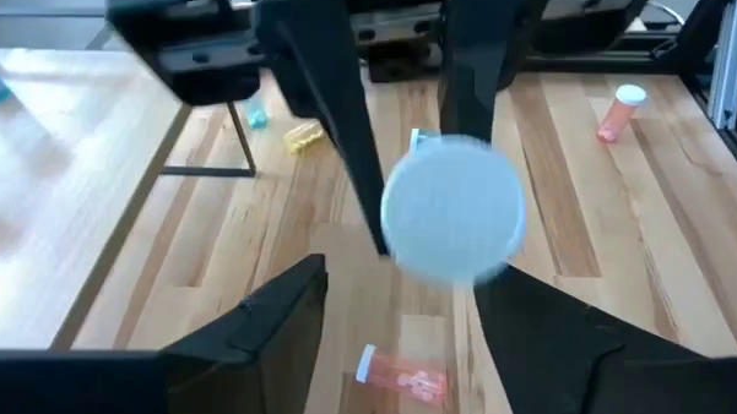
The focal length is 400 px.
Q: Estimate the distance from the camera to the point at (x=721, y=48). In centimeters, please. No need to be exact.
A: 45
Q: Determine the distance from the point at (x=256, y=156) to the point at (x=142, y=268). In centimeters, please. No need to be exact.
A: 16
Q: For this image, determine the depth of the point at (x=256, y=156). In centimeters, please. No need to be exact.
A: 45
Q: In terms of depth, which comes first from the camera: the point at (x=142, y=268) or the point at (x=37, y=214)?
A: point at (x=37, y=214)
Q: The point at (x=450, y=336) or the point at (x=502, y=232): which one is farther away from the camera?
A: point at (x=450, y=336)
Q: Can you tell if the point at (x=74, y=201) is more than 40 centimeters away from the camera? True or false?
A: False
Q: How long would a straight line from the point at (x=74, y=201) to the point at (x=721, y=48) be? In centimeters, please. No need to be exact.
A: 64
